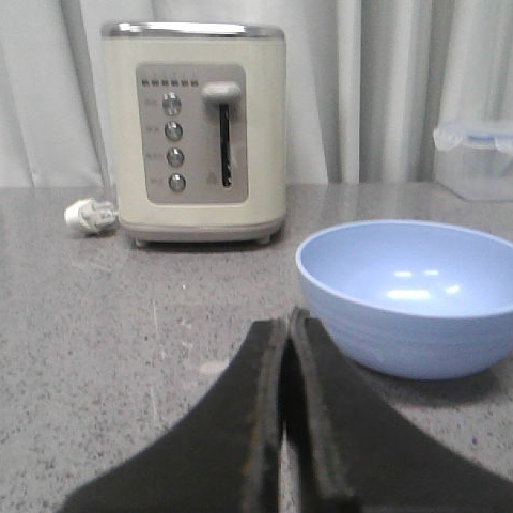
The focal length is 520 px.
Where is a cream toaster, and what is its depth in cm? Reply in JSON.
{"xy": [195, 90], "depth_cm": 40.4}
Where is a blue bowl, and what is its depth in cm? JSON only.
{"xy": [420, 299], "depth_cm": 34.5}
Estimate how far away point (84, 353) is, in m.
0.30
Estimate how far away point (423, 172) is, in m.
0.74
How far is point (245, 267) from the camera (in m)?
0.43
